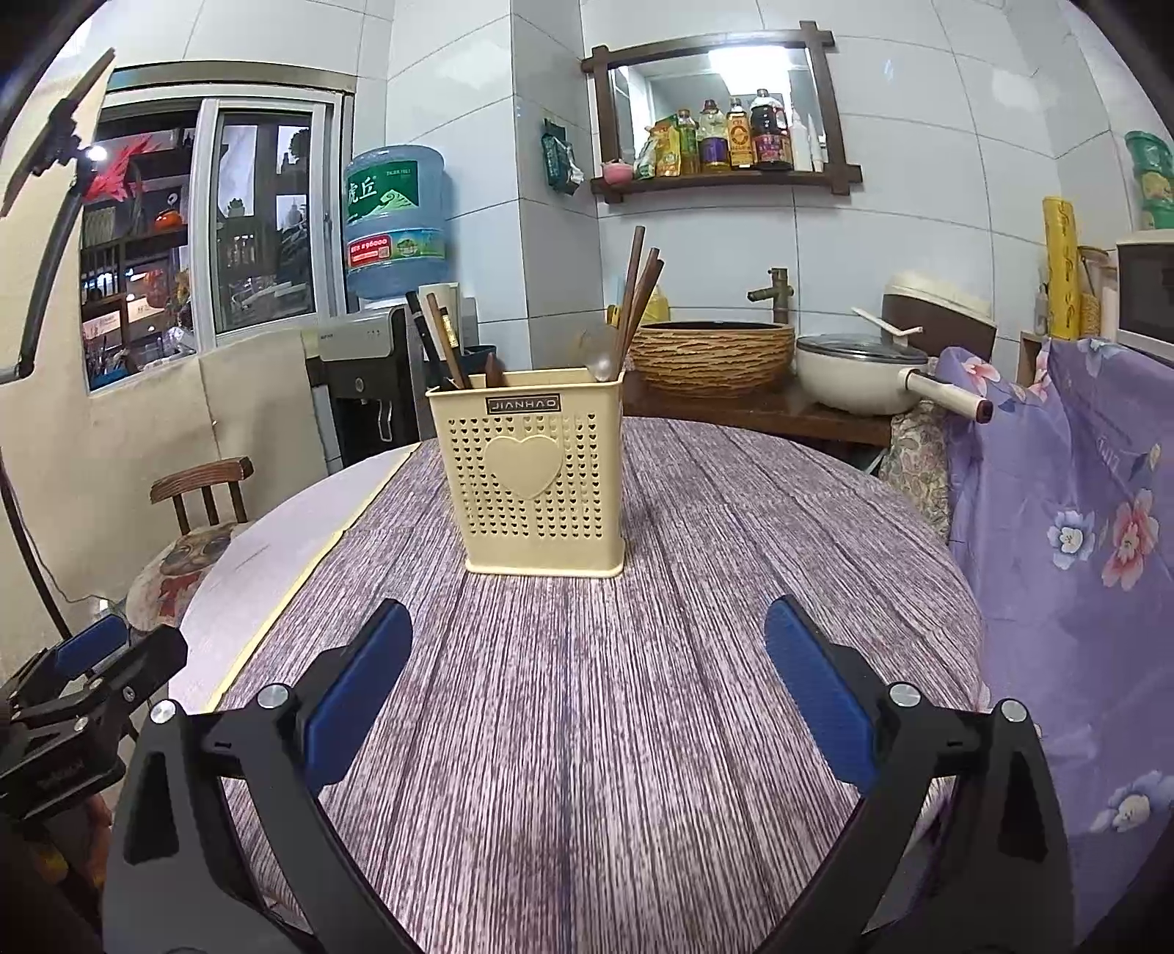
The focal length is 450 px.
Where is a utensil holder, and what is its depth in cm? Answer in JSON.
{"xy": [532, 448], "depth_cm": 31.3}
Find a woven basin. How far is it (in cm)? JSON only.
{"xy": [703, 359], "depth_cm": 83.2}
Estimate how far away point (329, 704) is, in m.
0.068
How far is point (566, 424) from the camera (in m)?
0.305
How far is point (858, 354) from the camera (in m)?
0.653
